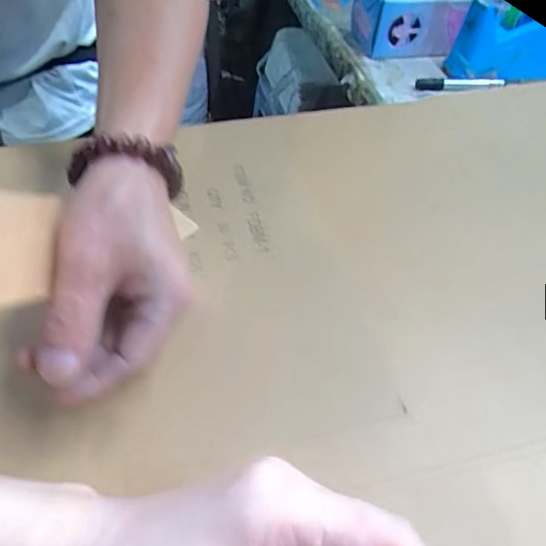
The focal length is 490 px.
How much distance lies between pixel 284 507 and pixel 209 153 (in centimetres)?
32.8

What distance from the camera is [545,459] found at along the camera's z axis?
0.825 feet

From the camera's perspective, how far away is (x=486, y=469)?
0.814 feet

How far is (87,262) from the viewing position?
22.3cm

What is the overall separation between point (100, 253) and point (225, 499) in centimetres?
12.5

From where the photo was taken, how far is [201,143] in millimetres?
425

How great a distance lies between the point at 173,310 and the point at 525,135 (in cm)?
37.3

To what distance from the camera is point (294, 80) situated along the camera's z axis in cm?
110.1

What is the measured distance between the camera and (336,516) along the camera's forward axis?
147 mm

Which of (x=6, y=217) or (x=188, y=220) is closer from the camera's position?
(x=6, y=217)

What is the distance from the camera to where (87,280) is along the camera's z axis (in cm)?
22.2

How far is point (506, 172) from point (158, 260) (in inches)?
13.87

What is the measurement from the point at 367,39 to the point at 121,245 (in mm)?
660

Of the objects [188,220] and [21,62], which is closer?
[188,220]

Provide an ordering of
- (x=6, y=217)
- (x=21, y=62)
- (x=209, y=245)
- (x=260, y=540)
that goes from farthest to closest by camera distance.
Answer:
1. (x=21, y=62)
2. (x=209, y=245)
3. (x=6, y=217)
4. (x=260, y=540)

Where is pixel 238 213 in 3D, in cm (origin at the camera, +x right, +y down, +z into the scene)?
(-2.6, -4.5, 36.8)

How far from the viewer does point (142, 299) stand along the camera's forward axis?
0.229 m

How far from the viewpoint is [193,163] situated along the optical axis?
40.3 cm

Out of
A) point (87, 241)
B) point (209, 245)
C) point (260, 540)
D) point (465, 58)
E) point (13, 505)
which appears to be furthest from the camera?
point (465, 58)

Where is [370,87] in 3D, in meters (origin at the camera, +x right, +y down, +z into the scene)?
(0.143, -0.272, 0.719)

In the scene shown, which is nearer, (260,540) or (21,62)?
(260,540)

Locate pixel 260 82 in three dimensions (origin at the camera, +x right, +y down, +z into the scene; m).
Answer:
(-0.034, -0.513, 1.314)
